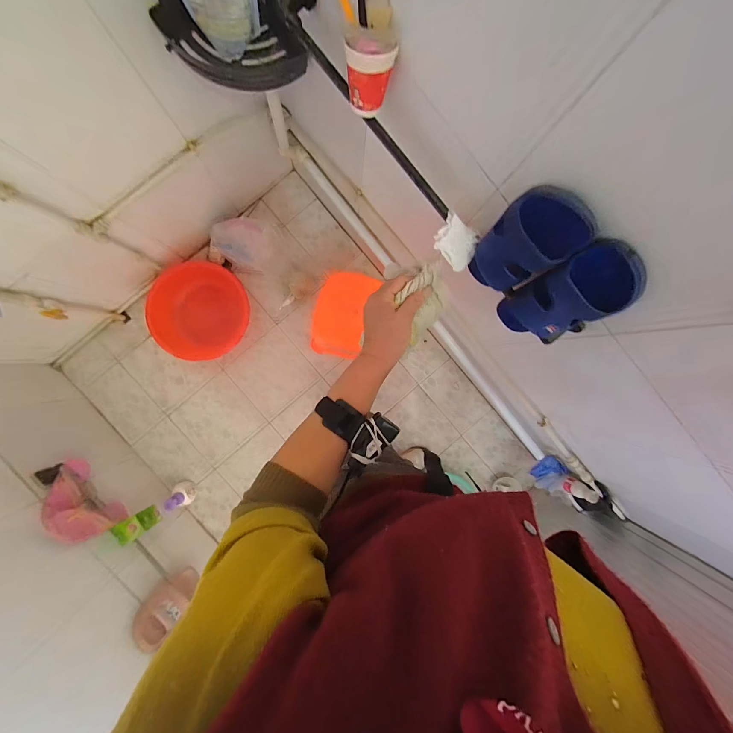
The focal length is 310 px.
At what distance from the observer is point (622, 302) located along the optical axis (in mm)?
416

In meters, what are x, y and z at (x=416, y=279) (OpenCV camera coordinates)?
(0.061, -0.106, 0.379)

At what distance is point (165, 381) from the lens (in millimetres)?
1208

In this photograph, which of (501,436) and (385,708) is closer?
(385,708)

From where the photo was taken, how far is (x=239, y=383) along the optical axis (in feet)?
4.13

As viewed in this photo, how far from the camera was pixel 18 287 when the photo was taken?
2.671 feet

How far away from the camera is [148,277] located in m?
1.15

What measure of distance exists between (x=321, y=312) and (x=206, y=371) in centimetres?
53.2

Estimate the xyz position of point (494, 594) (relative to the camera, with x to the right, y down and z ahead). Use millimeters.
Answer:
(77, 137, 186)

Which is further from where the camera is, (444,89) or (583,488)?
(583,488)

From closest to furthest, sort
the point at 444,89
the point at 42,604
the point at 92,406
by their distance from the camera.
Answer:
the point at 444,89, the point at 42,604, the point at 92,406

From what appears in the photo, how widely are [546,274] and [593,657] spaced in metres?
0.43

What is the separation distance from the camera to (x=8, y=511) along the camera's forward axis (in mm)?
778

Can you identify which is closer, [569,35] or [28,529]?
[569,35]

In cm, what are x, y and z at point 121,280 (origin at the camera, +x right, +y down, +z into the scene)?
(-83.5, -29.3, 105.8)

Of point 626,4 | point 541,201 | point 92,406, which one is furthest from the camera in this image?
point 92,406

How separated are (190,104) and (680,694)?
1.23m

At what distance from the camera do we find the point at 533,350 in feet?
3.53

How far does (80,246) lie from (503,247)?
3.456ft

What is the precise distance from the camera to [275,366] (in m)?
1.27

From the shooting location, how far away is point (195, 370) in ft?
4.05

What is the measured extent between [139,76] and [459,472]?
1.51 meters

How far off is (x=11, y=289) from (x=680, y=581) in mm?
1871
